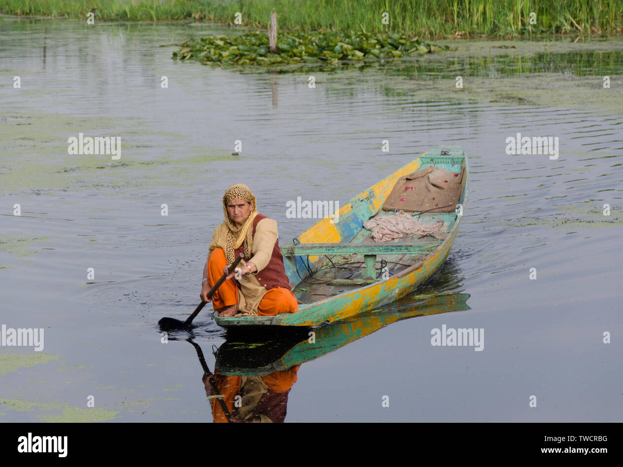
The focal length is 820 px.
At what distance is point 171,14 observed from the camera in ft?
117

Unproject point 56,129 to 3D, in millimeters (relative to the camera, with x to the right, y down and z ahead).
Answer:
(-4344, -1767, 13951)

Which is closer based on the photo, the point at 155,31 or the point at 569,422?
the point at 569,422

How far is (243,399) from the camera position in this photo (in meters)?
5.19

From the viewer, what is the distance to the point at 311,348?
19.7 ft

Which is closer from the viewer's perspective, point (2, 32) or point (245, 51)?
point (245, 51)

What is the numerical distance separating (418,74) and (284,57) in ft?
14.0

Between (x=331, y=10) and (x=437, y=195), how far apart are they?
16737 millimetres

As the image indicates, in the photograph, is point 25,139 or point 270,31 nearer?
point 25,139

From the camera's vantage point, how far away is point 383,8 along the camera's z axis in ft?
78.6

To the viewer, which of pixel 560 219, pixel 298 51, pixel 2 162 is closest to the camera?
pixel 560 219

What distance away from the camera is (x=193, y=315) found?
6.17 m

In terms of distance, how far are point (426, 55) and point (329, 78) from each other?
3.78 metres

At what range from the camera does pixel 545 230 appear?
8591 millimetres

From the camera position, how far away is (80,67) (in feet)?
74.3

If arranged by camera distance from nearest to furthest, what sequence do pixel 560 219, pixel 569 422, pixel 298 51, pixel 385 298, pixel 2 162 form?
pixel 569 422 < pixel 385 298 < pixel 560 219 < pixel 2 162 < pixel 298 51

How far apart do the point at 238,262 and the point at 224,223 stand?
37 centimetres

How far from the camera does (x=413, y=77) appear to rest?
1845 cm

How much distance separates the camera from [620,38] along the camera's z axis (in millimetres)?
22459

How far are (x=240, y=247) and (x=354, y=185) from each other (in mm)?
4637

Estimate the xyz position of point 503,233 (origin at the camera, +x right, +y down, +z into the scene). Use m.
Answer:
(2.03, 0.00, 8.63)

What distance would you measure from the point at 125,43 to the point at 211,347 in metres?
23.3
